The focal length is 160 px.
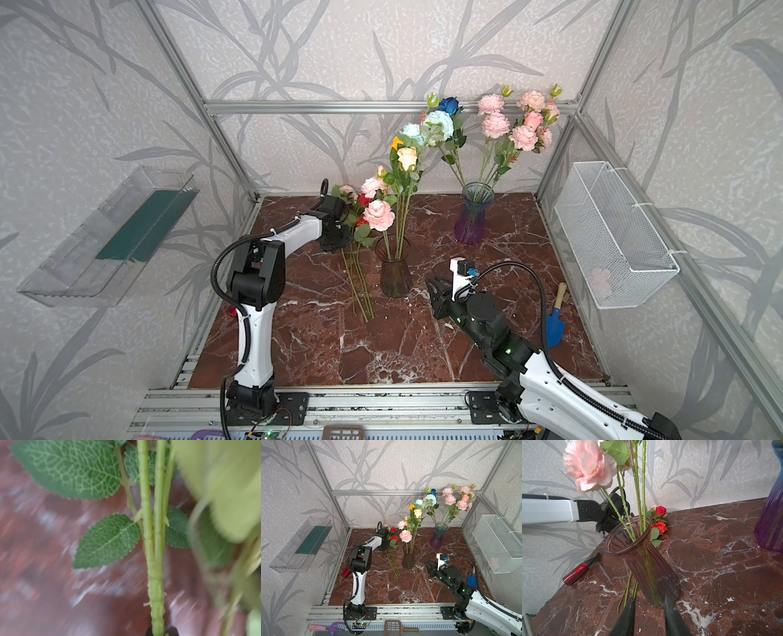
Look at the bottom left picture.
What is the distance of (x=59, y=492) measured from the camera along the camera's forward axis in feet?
0.268

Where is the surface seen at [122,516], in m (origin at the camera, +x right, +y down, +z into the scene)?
(-0.003, -0.011, 0.090)

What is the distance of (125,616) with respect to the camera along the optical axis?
0.314 ft

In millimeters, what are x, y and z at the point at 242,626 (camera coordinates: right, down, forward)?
(72, 54, 91)

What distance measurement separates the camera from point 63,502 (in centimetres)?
9.4

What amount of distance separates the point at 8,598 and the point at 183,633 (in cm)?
9.9

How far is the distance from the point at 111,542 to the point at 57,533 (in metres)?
0.030

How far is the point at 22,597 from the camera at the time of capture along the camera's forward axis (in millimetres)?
99

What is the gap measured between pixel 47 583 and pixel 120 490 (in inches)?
2.41

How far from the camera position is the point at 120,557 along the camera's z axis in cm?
9.1

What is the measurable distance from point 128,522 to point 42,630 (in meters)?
0.073

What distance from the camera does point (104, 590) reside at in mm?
96

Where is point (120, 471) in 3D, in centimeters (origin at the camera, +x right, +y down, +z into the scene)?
(-0.4, -3.1, 8.6)

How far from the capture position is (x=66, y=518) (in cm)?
9.5

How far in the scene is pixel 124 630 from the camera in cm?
9.6

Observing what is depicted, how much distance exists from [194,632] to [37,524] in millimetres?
106

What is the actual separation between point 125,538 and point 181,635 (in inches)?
2.58

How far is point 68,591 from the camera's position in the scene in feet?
0.318
